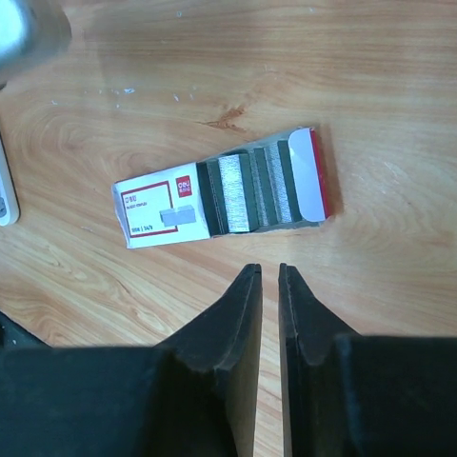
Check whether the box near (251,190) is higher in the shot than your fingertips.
Yes.
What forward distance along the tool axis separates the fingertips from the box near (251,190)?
4.9 centimeters more.
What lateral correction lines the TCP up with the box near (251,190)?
Should be 0.2 centimeters left.
